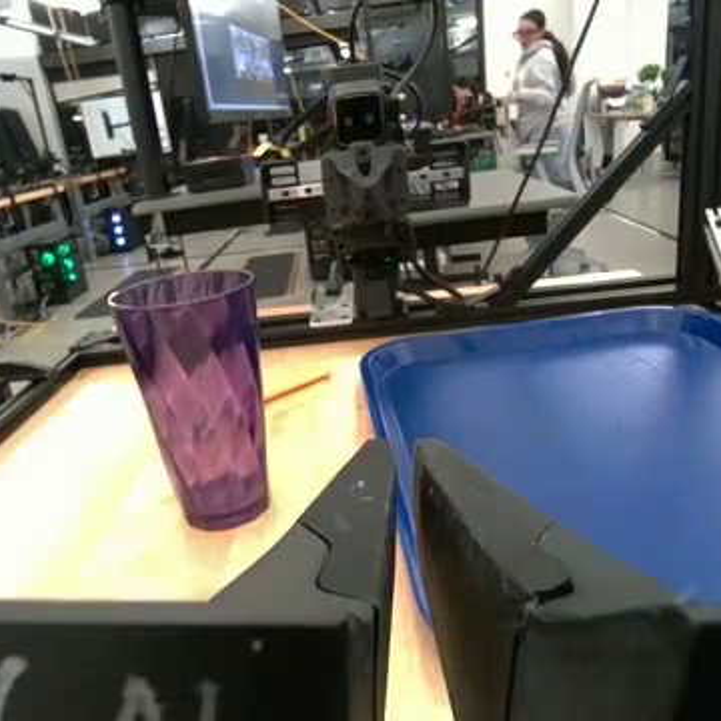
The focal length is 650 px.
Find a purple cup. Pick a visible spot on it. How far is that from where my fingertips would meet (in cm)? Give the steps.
Where the fingertips would meet: pixel (402, 480), depth ~ 11.0 cm
Purple cup: pixel (183, 313), depth ~ 36.6 cm
Ahead = object depth - fingertip depth = 36.6 - 11.0 = 25.6 cm
Right of the fingertips ~ -10.0 cm
Down from the fingertips ~ -4.9 cm
Total distance = sqrt(ahead**2 + right**2 + down**2) = sqrt(25.6**2 + (-10.0)**2 + (-4.9)**2) = 27.9 cm
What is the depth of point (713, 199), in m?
0.697
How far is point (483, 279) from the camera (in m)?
0.804
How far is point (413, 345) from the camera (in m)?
0.652
